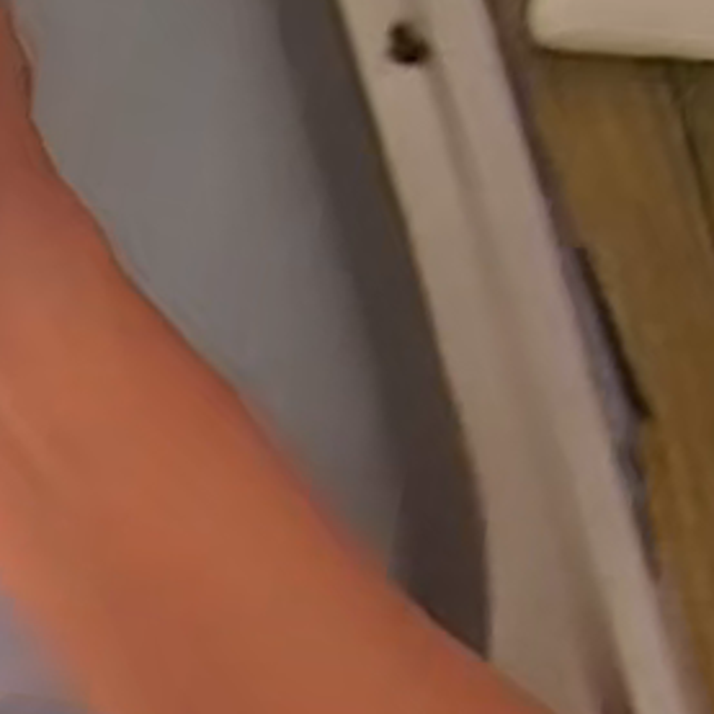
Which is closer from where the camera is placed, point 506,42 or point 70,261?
point 70,261

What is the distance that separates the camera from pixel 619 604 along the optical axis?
1.135 feet

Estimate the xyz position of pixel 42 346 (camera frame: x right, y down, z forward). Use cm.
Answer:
(-5.6, -0.2, 31.6)

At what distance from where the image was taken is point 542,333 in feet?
1.15

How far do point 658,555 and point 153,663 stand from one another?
0.11m

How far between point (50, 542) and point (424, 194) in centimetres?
10.1

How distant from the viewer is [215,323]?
0.40m

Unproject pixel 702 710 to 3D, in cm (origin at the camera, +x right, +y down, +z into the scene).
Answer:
(6.8, 7.0, 35.0)

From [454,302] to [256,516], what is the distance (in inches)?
2.63

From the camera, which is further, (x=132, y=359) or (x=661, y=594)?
(x=661, y=594)

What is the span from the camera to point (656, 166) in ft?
1.18

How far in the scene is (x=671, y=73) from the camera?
1.190 feet

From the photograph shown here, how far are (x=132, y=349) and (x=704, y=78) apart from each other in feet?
0.43

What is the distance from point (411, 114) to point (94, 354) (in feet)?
0.27

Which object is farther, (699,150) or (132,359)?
(699,150)

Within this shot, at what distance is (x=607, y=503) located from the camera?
0.35m

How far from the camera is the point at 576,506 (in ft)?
1.14

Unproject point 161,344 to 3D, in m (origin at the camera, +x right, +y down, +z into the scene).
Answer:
(-0.036, -0.002, 0.321)

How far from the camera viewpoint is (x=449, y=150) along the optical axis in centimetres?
35.2

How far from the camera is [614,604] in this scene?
1.134 ft

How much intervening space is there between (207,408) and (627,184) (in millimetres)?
100
